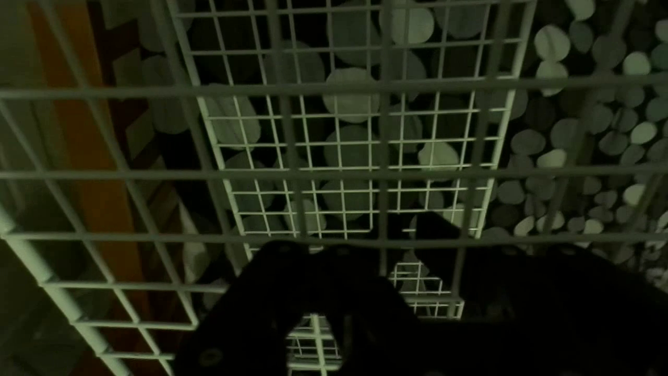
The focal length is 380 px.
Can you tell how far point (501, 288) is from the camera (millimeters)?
125 mm.
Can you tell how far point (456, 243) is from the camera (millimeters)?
149 mm.
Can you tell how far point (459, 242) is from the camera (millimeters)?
149 mm.
